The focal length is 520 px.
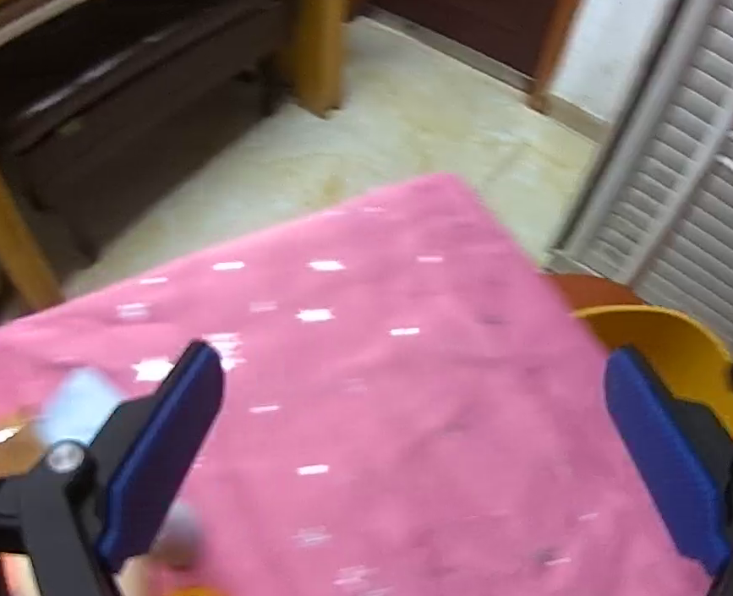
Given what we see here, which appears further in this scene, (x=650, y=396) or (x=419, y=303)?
(x=419, y=303)

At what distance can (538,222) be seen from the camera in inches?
53.13

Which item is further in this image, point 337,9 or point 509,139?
point 509,139

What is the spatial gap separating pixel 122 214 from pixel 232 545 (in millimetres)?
1217

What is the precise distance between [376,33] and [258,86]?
1.893ft

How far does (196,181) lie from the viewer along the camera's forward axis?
132.7 centimetres

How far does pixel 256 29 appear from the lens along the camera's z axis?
1134 millimetres

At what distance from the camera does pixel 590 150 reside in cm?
153.9

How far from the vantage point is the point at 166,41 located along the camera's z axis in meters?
0.923

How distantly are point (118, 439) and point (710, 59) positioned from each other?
928 mm

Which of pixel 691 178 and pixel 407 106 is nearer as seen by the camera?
pixel 691 178

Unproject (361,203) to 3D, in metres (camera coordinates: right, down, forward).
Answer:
(-0.003, -0.059, 0.324)

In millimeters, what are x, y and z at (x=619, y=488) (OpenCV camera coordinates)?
(127, 104, 236)

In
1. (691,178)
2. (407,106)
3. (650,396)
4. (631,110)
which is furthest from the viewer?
(407,106)

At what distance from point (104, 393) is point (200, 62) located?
3.368 feet

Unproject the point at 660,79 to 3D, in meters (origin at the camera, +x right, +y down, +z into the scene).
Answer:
(0.503, -0.362, 0.730)

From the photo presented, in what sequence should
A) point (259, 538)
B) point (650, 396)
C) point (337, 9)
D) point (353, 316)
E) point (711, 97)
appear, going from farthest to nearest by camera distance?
point (337, 9) > point (711, 97) > point (353, 316) > point (259, 538) > point (650, 396)

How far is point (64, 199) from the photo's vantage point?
95.0 cm

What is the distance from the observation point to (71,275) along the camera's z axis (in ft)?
3.695

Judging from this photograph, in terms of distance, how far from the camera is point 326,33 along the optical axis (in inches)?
49.48

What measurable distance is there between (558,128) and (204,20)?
1.175 metres

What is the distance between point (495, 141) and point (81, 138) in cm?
116.9

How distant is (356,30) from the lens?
181.2cm
